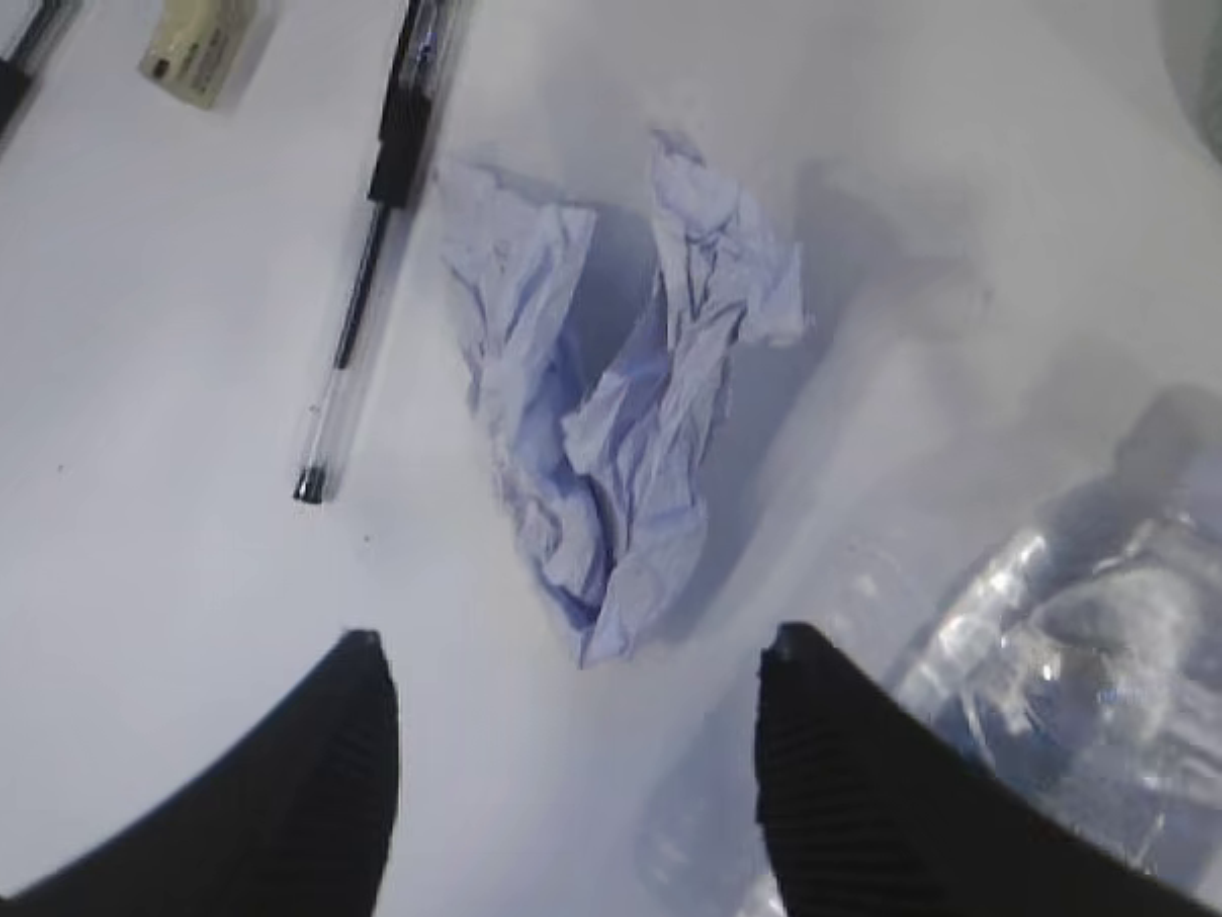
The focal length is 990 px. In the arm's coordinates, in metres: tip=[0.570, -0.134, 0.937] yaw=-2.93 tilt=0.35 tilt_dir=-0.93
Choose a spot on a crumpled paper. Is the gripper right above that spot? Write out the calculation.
Crumpled paper: at (616, 436)
Where the gripper would land: (629, 507)
Gap right in the image ≈ -0.003 m
Gap up in the image ≈ 0.017 m
Image right, in the arm's axes = (cos(yaw), sin(yaw)) = (cos(-2.93), sin(-2.93)) = (-0.978, -0.210)
Image up, in the arm's axes = (-sin(yaw), cos(yaw)) = (0.210, -0.978)
Move = gap right × image right + gap up × image up = -0.003 × (-0.978, -0.210) + 0.017 × (0.210, -0.978) = (0.007, -0.016) m
Goal = tip + move = (0.570, -0.134) + (0.007, -0.016) = (0.577, -0.150) m
Length of the move = √(0.007² + (-0.016)²) = 0.017 m
Lined up (within 0.02 m)? 0.017 < 0.02, so yes
